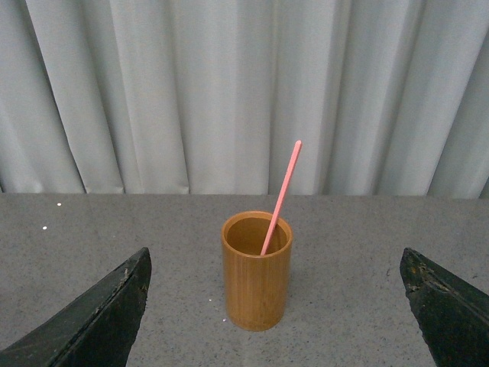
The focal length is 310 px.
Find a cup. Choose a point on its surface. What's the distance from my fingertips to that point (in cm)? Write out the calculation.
Where the fingertips would meet: pixel (268, 255), depth ≈ 10.0 cm
Cup: pixel (255, 278), depth ≈ 33.3 cm
Forward = object depth - fingertip depth = 33.3 - 10.0 = 23.3 cm
Right of the fingertips ≈ 0.4 cm
Down from the fingertips ≈ 7.8 cm
Distance = sqrt(forward^2 + right^2 + down^2) = sqrt(23.3^2 + 0.4^2 + 7.8^2) = 24.6 cm
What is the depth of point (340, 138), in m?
0.65
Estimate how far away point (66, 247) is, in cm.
51.8
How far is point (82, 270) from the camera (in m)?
0.47
